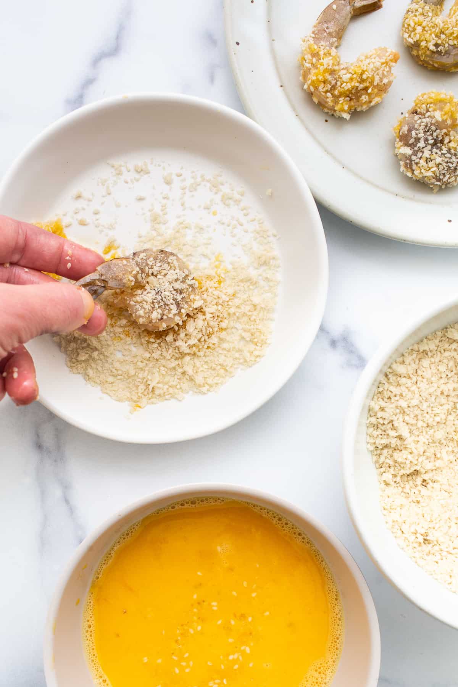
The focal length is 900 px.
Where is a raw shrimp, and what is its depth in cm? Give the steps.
Pixel: (147, 287)
Edges: (83, 278), (201, 301)
Size in pixels = sqrt((201 - 83)**2 + (301 - 278)**2) = 120 px
Real size ~ 5.2 cm
Distance = focal length * real size / size in pixels = 900 * 5.2 / 120 = 39.0 cm
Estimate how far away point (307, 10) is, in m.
0.407
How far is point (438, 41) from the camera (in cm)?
39.7
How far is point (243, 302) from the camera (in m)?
0.404
